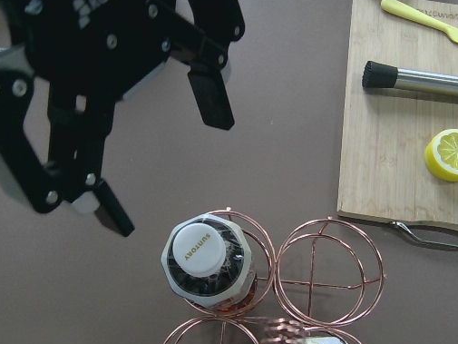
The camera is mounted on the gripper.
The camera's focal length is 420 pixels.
(1) Does the bottle cap at (x=198, y=245) measure less than 2 centimeters from side to side?
Solution: No.
